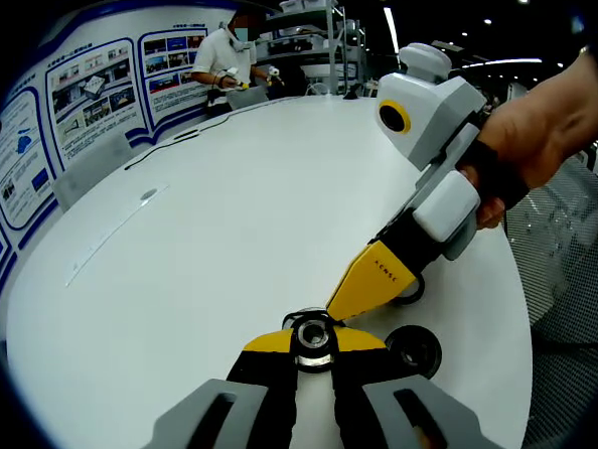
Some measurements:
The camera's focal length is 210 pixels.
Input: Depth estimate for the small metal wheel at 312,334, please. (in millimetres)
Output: Around 122 millimetres.
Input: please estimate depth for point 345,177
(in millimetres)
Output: Around 312 millimetres.
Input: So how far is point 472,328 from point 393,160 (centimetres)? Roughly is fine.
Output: Around 32 centimetres.
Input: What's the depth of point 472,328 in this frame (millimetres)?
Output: Around 114 millimetres.
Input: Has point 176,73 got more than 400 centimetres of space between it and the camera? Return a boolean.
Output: False
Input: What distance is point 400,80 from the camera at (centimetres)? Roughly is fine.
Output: Around 11 centimetres.
